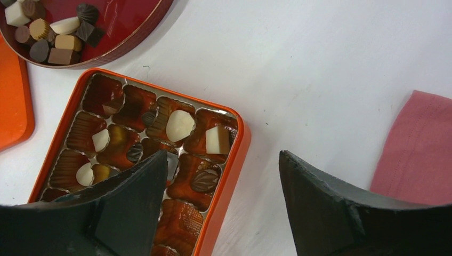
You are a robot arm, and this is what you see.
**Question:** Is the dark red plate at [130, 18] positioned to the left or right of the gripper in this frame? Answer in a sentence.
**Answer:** With respect to the fingers, the dark red plate at [130, 18] is located on the left.

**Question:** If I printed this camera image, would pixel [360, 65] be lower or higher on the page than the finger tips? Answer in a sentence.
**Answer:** In the camera image, pixel [360, 65] appears higher than the finger tips.

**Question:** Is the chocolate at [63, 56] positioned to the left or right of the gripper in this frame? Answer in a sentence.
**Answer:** With respect to the fingers, the chocolate at [63, 56] is located on the left.

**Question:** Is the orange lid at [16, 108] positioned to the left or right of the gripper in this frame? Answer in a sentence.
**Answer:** With respect to the fingers, the orange lid at [16, 108] is located on the left.

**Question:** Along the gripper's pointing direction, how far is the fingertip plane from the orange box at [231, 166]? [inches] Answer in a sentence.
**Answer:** The approach depth from the fingertips to the orange box at [231, 166] is about 0.7 inches.

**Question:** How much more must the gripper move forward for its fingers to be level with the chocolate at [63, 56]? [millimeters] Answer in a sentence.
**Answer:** The gripper's remaining advance to be level with the chocolate at [63, 56] is 181 millimeters.

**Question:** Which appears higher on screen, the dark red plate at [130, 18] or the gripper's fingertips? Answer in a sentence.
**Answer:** In the camera image, the dark red plate at [130, 18] appears higher than the gripper's fingertips.

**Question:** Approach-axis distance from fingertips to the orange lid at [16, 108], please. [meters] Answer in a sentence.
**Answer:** In the pointing direction, the distance still to close between the jaws and the orange lid at [16, 108] is 0.146 meters.

